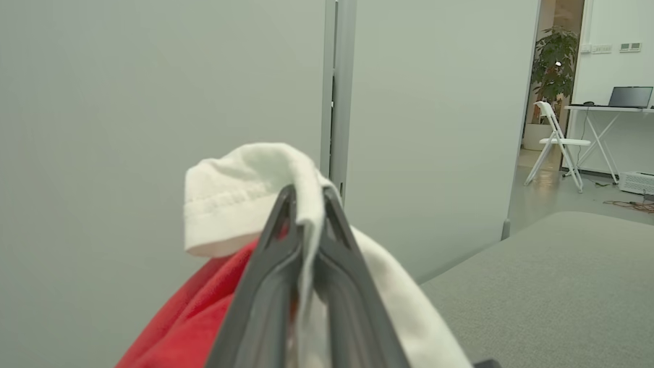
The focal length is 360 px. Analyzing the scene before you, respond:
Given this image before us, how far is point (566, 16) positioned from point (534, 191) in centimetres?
228.0

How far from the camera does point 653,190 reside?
10.631ft

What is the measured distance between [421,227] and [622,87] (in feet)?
12.28

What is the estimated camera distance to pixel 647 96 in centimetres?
340.7

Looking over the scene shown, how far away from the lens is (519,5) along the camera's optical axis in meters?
1.24

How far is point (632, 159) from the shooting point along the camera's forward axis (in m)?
3.65

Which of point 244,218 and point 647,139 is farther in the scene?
point 647,139

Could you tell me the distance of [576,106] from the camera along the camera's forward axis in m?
3.84

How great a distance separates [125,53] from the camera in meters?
0.47

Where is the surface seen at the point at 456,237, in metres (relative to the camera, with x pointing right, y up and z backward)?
(0.445, -0.186, -1.264)

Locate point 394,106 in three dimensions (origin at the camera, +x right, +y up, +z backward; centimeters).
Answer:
(16.9, 19.3, -89.7)

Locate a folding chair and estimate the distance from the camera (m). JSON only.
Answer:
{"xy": [553, 138], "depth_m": 3.531}

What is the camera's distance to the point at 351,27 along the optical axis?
0.75 metres

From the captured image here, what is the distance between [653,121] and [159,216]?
14.797 ft

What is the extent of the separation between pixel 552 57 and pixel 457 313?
4650 mm

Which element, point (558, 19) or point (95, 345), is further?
point (558, 19)

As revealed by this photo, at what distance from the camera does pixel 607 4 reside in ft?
11.75

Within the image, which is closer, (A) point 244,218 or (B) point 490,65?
(A) point 244,218
